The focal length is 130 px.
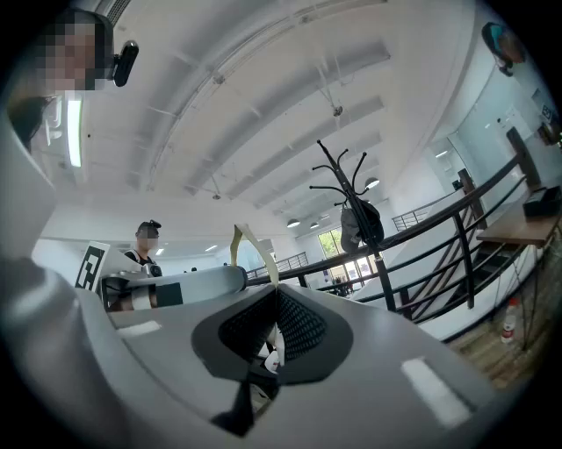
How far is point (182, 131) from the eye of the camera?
1.760m

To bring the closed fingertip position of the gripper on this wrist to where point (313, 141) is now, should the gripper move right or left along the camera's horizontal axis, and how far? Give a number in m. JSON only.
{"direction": "right", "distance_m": 0.888}

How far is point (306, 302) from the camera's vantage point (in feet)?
0.245

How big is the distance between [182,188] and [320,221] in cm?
601.4

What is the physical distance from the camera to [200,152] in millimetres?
2398

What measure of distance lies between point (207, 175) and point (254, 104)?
6.768 feet

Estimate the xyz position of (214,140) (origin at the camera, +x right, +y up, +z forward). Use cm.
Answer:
(-131.5, 164.0, 229.5)

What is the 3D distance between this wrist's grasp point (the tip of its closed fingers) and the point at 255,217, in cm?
539.8

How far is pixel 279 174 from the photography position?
4.068m

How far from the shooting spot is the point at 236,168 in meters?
3.284

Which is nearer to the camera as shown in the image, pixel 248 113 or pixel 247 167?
pixel 248 113

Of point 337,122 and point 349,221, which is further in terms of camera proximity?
point 337,122

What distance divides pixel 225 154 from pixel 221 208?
220.7cm

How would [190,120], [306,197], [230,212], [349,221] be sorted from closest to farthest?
[349,221] < [190,120] < [230,212] < [306,197]

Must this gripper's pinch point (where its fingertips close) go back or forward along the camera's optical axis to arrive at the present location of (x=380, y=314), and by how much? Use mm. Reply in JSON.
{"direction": "back", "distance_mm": 56}

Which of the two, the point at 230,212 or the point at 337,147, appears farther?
the point at 230,212

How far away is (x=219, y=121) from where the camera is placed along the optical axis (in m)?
1.939

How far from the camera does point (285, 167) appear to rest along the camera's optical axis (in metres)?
3.829

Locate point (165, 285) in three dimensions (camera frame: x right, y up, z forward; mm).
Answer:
(-90, -51, 80)

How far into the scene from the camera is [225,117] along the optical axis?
6.239 feet

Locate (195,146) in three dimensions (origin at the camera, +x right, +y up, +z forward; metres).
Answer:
(-1.692, 1.520, 2.198)

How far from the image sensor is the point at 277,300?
3.81 inches

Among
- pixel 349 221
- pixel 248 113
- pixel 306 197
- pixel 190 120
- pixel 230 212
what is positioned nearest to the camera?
pixel 349 221

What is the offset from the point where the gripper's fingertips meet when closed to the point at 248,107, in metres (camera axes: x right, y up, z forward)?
(-0.534, 2.070, 1.781)

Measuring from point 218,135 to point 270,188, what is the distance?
8.549ft

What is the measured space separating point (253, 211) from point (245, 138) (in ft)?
10.538

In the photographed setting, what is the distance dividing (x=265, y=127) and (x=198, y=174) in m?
1.986
